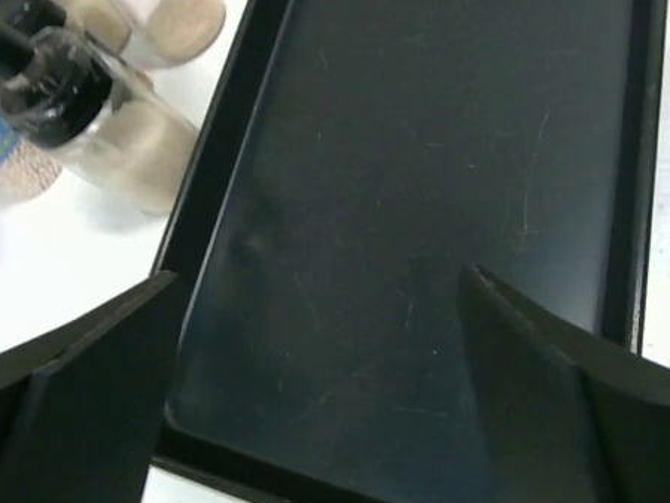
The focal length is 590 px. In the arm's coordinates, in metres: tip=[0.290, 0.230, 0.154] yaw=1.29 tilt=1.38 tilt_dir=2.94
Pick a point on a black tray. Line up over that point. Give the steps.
Black tray: at (434, 107)
Spot straight below the gripper: (454, 380)
Error right in the picture: about 0.006 m, ignoring height (the point only appears left of the landing spot because of the viewpoint)
Error up in the picture: about 0.143 m
Picture right, in the arm's axes = (cos(yaw), sin(yaw)) = (cos(1.29), sin(1.29)) = (0.277, 0.961)
Picture up, in the arm's axes = (-sin(yaw), cos(yaw)) = (-0.961, 0.277)
Move = error right * picture right + error up * picture up = 0.006 * (0.277, 0.961) + 0.143 * (-0.961, 0.277) = (-0.136, 0.045) m
New position = tip + move = (0.290, 0.230) + (-0.136, 0.045) = (0.154, 0.275) m
Distance to move = sqrt((-0.136)^2 + 0.045^2) = 0.143 m
Already lined up (within 0.02 m)? 0.143 >= 0.02, so no
